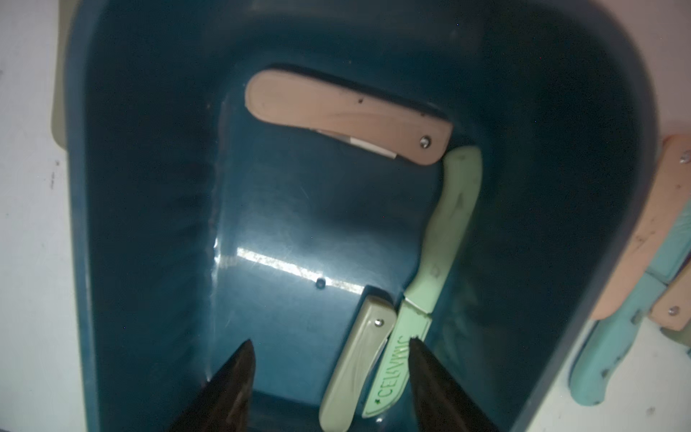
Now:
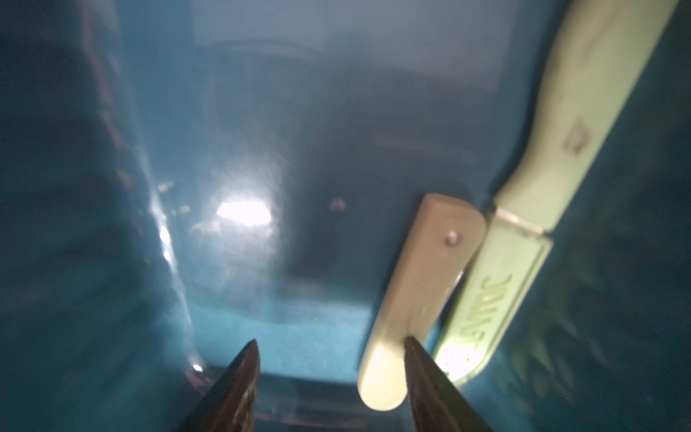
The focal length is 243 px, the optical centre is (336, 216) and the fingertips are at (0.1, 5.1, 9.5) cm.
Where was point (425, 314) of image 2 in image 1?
[363, 366]
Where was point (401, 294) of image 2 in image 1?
[351, 351]
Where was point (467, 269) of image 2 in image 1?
[389, 337]
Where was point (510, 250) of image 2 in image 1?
[411, 321]
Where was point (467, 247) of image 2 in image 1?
[387, 327]
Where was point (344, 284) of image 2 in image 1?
[318, 331]
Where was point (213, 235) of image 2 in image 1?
[244, 287]
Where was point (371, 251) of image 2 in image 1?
[337, 313]
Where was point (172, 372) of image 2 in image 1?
[192, 378]
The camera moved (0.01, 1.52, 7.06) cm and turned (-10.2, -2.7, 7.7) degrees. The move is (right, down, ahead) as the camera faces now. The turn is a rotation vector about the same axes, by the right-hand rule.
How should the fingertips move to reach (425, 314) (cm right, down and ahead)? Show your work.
Match in image 1: (363, 366)
Lens distortion: small
Without the rotation = (363, 366) rotated by (10.2, 2.7, -7.7) degrees = (387, 307)
Shift in x = 387 - 425 = -38 px
Pixels from centre = 387 - 336 = 51 px
Depth = (focal length * move right - pixels from centre * move ahead) / shift = (243 * 0.01 - 51 * 7.06) / (-38) = (2.43 - 360.06) / (-38) = -357.63 / (-38) = 9.4 cm
Right of the camera ≈ 3.4 cm
Down from the camera ≈ 3.6 cm
Offset = (right, down, depth) - fingertips = (3.4, 3.6, 9.4) - (0.1, 5.1, 9.5) = (3.3, -1.5, -0.1) cm
Between the fingers? maybe
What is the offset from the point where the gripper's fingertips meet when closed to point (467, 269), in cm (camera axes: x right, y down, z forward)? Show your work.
Match in image 1: (389, 337)
Lens distortion: small
Without the rotation = (389, 337) rotated by (10.2, 2.7, -7.7) degrees = (409, 280)
Shift in x = 409 - 467 = -58 px
Pixels from centre = 409 - 336 = 73 px
Depth = (focal length * move right - pixels from centre * move ahead) / shift = (243 * 0.01 - 73 * 7.06) / (-58) = (2.43 - 515.38) / (-58) = -512.95 / (-58) = 8.8 cm
Right of the camera = (x - centre x) * depth / focal length = (467 - 336) * 8.8 / 243 = 4.7 cm
Down from the camera = (y - centre y) * depth / focal length = (269 - 216) * 8.8 / 243 = 1.9 cm
Offset = (right, down, depth) - fingertips = (4.7, 1.9, 8.8) - (0.1, 5.1, 9.5) = (4.6, -3.2, -0.7) cm
Between the fingers? no
